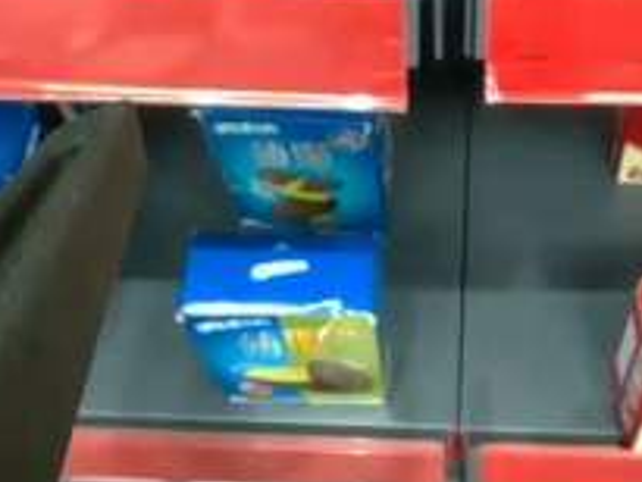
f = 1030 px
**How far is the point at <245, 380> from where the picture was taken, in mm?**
I'd say 546 mm.

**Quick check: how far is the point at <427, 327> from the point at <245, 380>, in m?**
About 0.111 m apart.

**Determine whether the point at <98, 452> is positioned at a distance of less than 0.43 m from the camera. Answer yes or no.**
no

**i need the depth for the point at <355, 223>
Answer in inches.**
It's 23.1 in away.

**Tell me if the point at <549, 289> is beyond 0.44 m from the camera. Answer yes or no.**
yes

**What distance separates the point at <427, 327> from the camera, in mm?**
590 mm or so.

